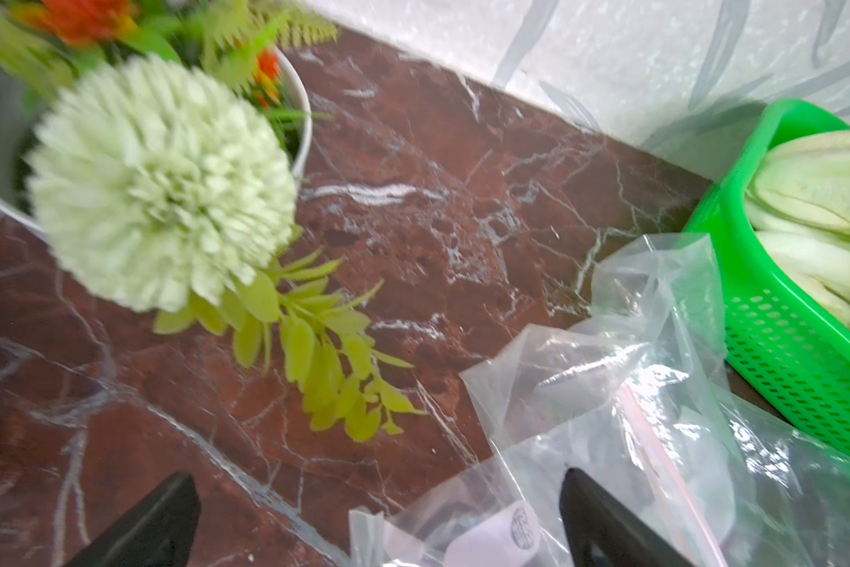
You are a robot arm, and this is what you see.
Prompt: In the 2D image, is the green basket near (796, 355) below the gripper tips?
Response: No.

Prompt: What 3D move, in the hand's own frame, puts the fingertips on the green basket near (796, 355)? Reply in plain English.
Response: In the end effector's own frame, reaching the green basket near (796, 355) takes a move of 30.7 centimetres to the right, 7.6 centimetres down and 15.3 centimetres forward.

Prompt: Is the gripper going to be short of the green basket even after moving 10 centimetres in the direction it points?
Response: yes

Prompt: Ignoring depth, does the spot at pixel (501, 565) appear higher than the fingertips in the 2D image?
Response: No.

